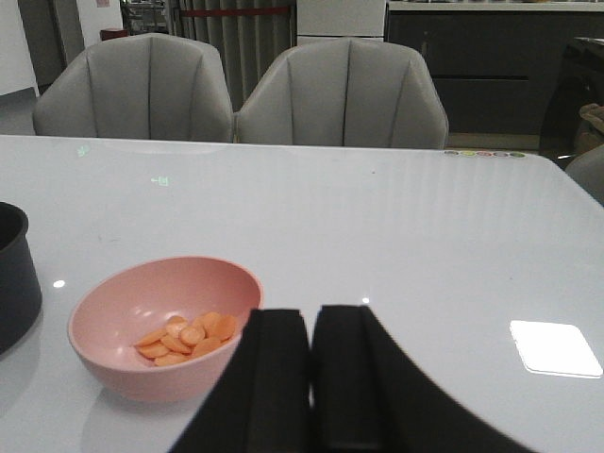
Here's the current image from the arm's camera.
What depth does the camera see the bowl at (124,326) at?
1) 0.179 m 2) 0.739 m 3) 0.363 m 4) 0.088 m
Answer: 3)
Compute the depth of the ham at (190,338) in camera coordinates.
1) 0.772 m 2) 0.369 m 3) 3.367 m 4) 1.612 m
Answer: 2)
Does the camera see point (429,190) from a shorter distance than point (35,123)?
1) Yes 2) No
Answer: 1)
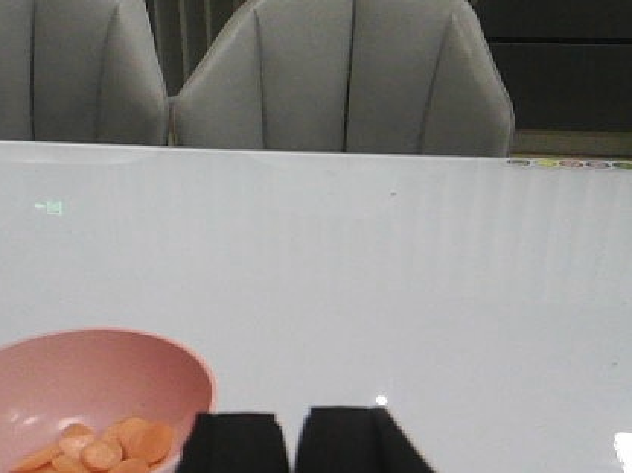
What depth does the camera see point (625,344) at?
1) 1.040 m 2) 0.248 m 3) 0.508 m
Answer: 3)
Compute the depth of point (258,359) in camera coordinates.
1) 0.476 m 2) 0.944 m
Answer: 1)
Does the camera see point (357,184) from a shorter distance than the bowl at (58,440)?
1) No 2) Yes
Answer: 1)
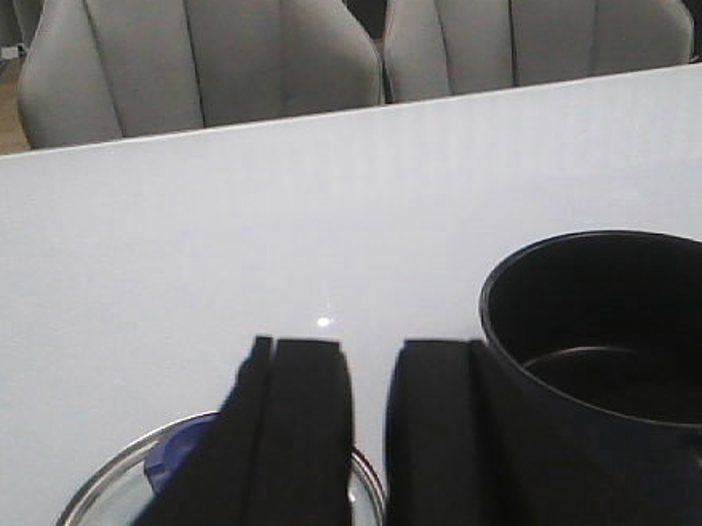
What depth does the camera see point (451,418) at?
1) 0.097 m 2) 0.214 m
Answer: 1)
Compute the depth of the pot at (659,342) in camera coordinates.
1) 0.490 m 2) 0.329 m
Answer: 1)
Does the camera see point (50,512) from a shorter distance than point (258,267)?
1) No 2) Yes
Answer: 2)
